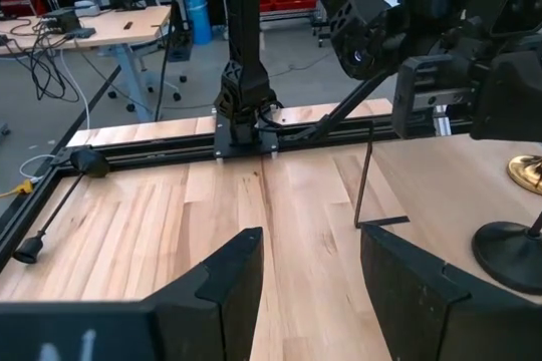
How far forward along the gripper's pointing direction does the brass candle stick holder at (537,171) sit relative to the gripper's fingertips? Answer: approx. 22.1 cm
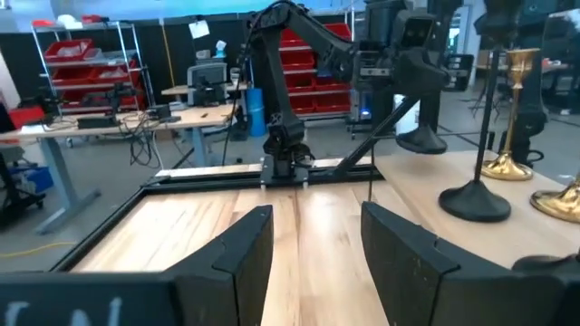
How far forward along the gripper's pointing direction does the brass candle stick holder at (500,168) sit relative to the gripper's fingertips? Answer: approx. 27.5 cm
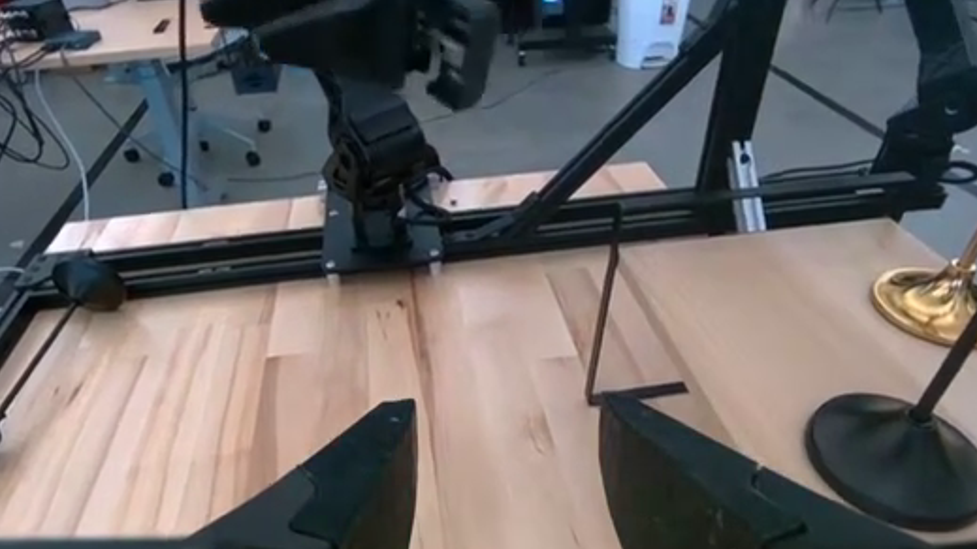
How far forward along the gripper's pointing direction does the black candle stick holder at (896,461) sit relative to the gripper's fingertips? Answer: approx. 11.6 cm
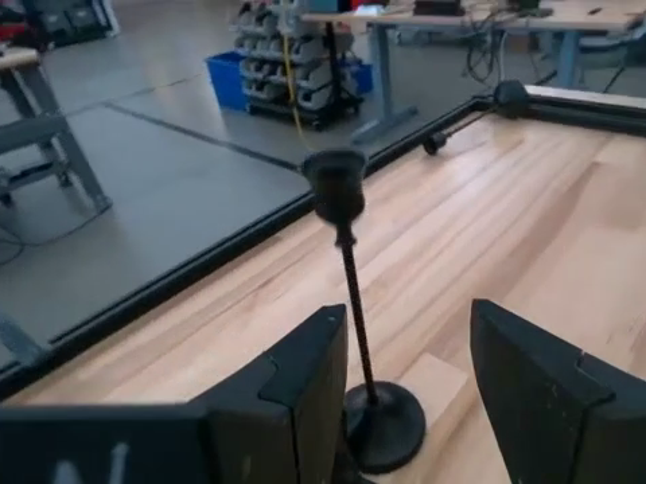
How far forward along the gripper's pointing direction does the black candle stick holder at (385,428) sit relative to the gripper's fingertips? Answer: approx. 13.5 cm
